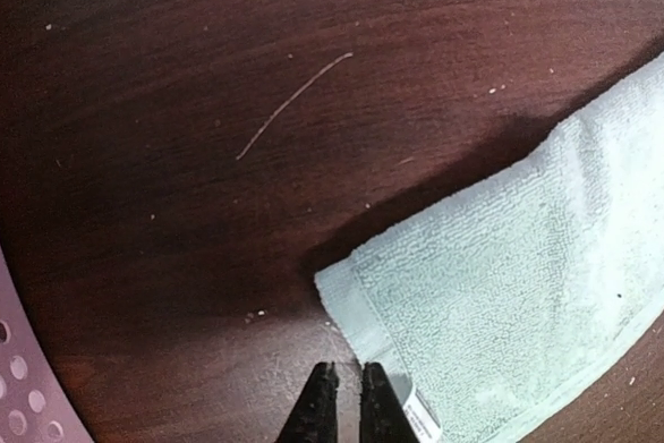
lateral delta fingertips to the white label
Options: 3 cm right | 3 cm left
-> 3 cm right
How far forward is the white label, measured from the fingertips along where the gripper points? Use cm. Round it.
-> 2 cm
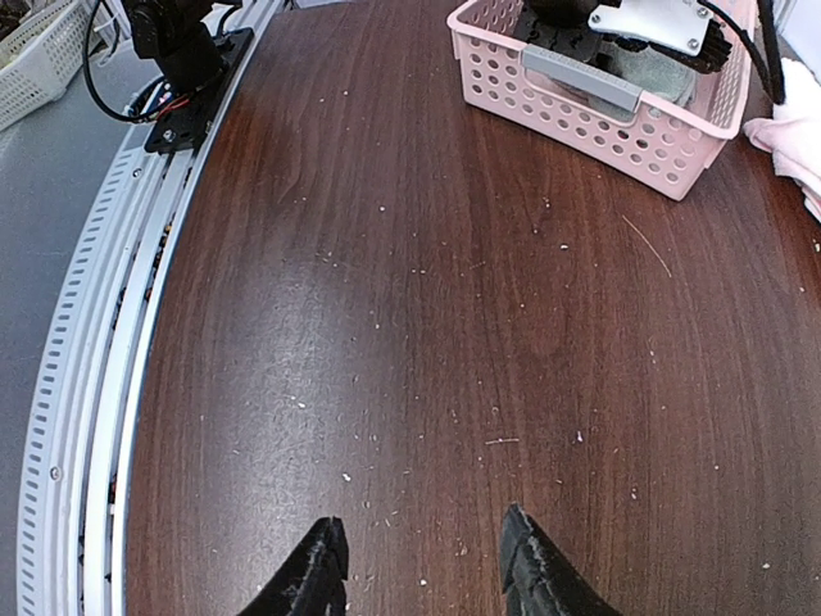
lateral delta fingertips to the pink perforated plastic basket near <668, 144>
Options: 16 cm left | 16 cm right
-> 16 cm right
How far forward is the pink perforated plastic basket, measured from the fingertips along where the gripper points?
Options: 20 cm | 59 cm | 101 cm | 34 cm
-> 20 cm
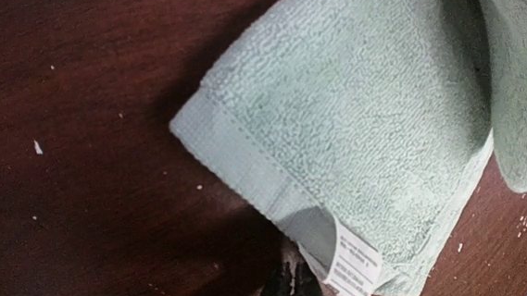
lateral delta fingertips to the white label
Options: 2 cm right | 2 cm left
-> 2 cm right
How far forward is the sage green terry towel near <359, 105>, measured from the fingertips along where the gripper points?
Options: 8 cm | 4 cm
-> 4 cm
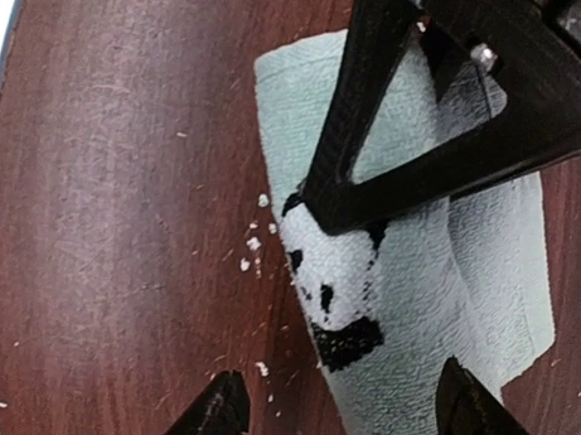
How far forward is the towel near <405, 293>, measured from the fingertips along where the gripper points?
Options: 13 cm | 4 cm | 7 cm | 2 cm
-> 2 cm
